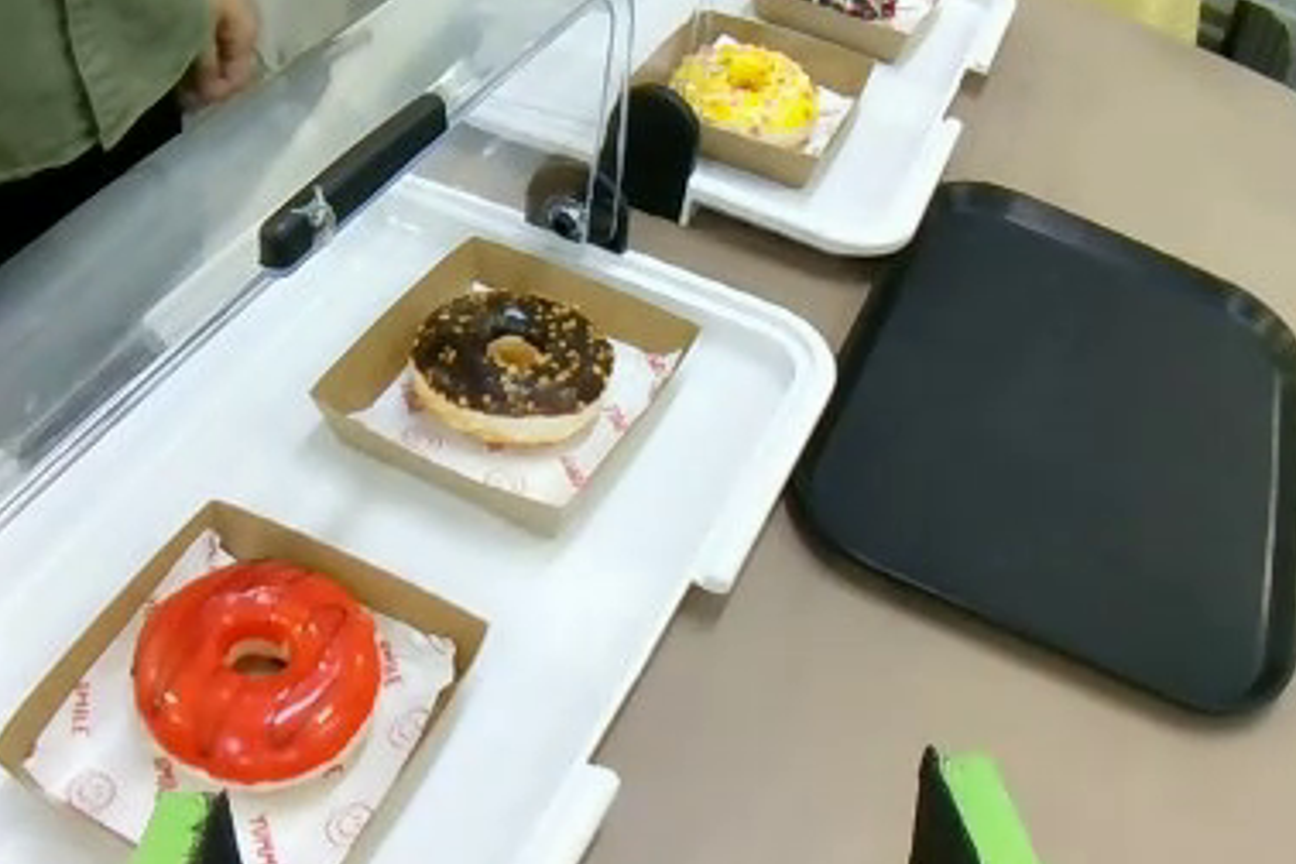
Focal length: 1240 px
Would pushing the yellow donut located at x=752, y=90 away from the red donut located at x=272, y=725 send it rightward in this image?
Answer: yes
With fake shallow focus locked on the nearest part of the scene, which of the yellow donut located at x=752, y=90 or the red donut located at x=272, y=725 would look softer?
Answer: the yellow donut
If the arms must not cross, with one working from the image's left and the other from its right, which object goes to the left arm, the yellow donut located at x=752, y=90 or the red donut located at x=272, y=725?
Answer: the red donut
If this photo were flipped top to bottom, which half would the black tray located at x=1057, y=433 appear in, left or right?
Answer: right
